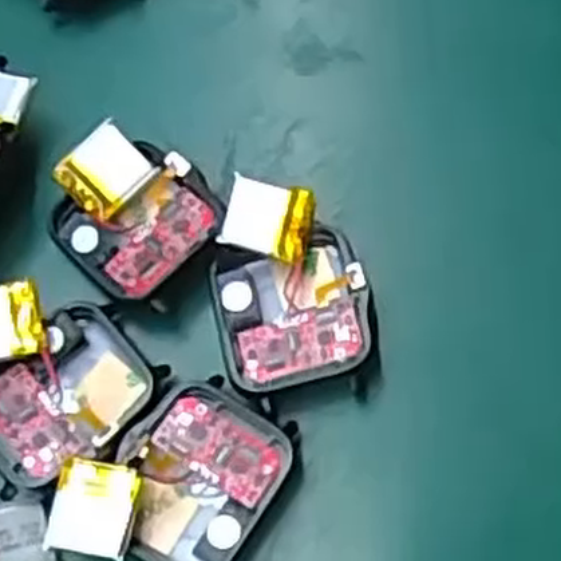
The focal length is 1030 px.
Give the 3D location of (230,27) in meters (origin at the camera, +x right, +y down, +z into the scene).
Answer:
(-0.014, -0.074, 0.305)

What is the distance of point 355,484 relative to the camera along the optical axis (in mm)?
249

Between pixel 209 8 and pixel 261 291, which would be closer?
pixel 261 291

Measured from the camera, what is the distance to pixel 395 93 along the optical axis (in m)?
0.293

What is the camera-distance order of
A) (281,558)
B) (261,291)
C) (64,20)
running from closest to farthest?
1. (281,558)
2. (261,291)
3. (64,20)

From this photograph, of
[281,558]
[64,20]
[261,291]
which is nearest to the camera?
[281,558]

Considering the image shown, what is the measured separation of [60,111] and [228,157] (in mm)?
50

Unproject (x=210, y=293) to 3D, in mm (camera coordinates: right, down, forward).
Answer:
(-17, 4, 262)

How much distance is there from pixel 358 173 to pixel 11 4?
0.117 metres

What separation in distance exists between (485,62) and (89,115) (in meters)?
0.114

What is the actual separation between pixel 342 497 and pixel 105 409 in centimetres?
6.4

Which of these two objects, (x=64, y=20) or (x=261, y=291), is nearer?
(x=261, y=291)

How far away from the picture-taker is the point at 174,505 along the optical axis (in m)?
0.249

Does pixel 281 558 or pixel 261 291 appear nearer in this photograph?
pixel 281 558

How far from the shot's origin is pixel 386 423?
0.254 m

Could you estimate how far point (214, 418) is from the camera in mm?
249

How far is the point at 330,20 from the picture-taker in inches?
11.89

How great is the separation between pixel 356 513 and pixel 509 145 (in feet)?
0.360

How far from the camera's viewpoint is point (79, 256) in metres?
0.272

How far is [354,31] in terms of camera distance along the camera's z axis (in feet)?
0.984

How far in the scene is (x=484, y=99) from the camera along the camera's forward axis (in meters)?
0.290

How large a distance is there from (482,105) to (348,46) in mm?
43

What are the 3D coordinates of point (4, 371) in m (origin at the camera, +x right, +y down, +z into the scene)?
(-0.069, 0.023, 0.262)
